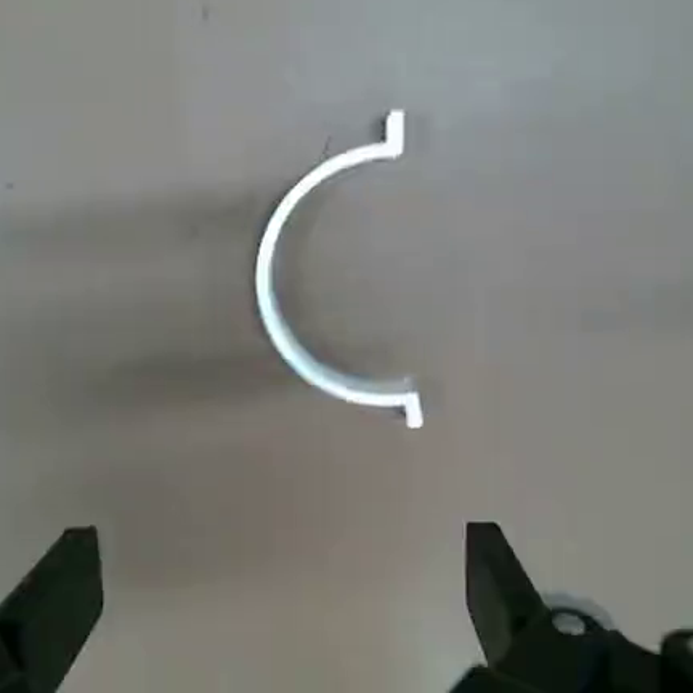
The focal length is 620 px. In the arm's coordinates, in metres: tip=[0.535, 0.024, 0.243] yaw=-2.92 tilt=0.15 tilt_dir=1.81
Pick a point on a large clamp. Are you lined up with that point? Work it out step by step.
Large clamp: pixel (267, 279)
Spot straight below the gripper: (309, 297)
Offset right in the image ≈ -0.025 m
Offset up in the image ≈ 0.014 m
Image right, in the arm's axes = (cos(yaw), sin(yaw)) = (cos(-2.92), sin(-2.92)) = (-0.976, -0.220)
Image up, in the arm's axes = (-sin(yaw), cos(yaw)) = (0.220, -0.976)
Move = offset right * image right + offset up * image up = -0.025 * (-0.976, -0.220) + 0.014 * (0.220, -0.976) = (0.027, -0.008) m
New position = tip + move = (0.535, 0.024) + (0.027, -0.008) = (0.562, 0.016) m
Length of the move = sqrt(0.027^2 + (-0.008)^2) = 0.028 m
Lined up (within 0.02 m)? 0.028 >= 0.02, so no
